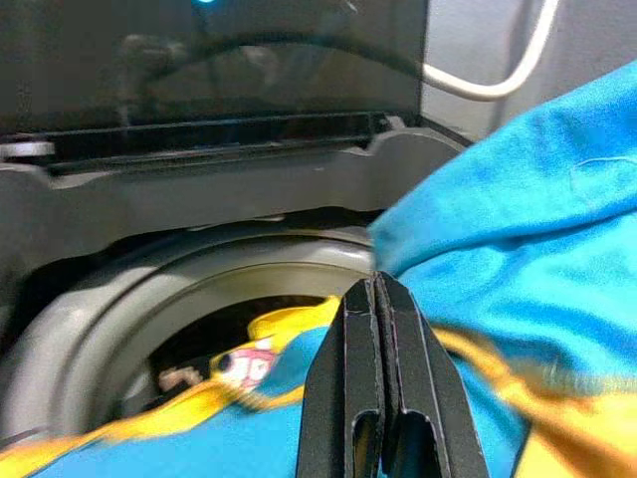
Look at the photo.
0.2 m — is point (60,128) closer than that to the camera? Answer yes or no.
No
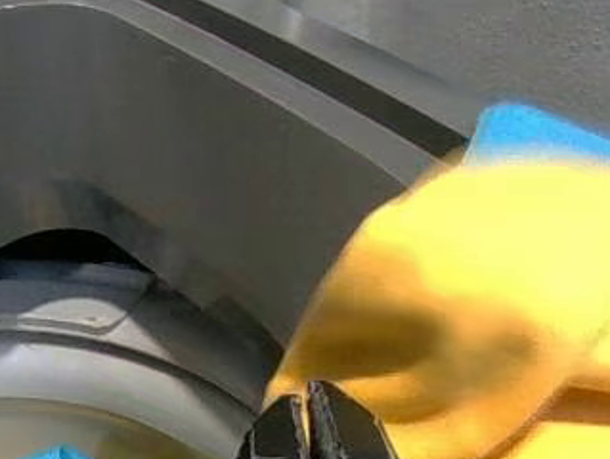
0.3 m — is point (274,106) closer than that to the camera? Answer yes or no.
Yes
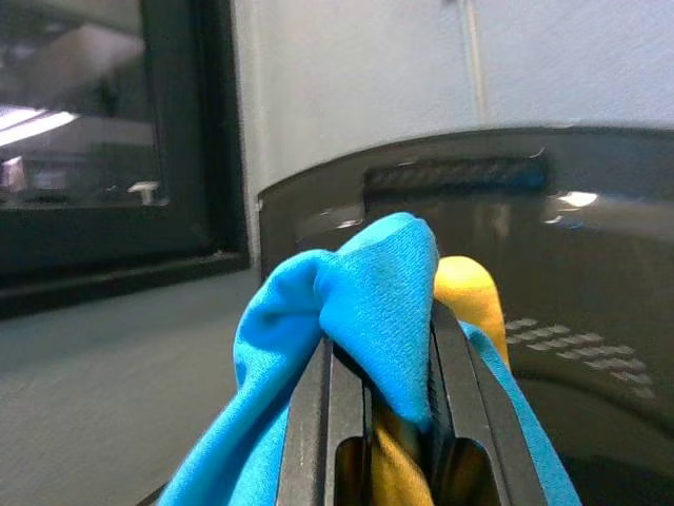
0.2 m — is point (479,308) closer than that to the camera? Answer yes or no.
Yes
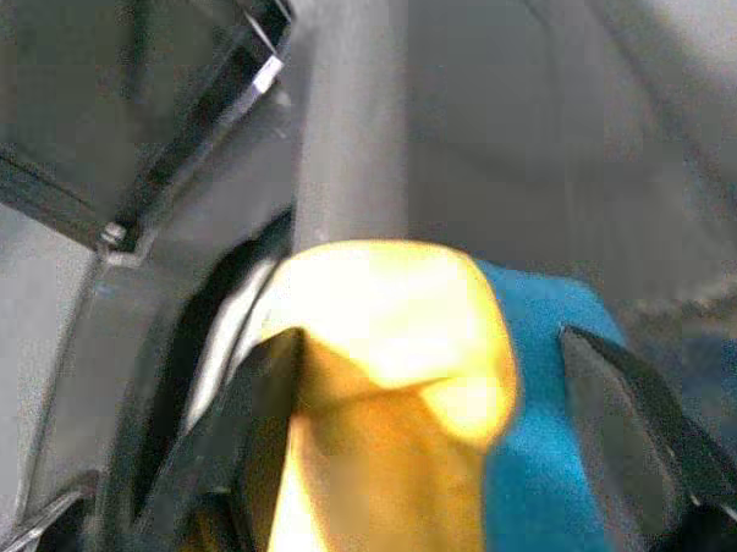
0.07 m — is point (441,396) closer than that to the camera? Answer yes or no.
No
